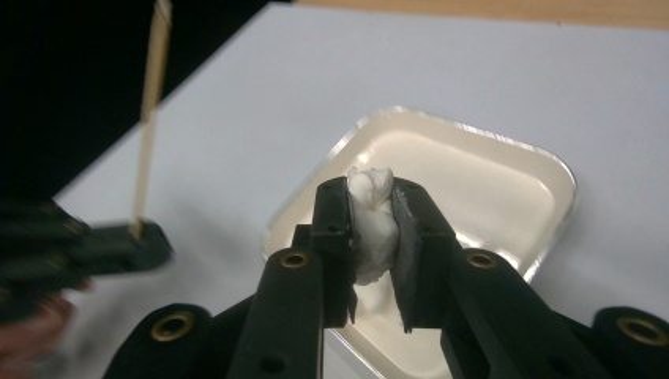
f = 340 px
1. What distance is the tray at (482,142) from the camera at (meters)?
About 0.216 meters
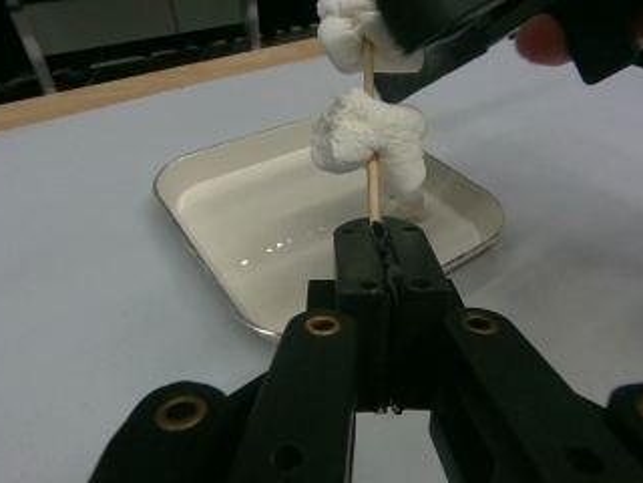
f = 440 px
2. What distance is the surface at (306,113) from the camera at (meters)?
About 0.337 meters
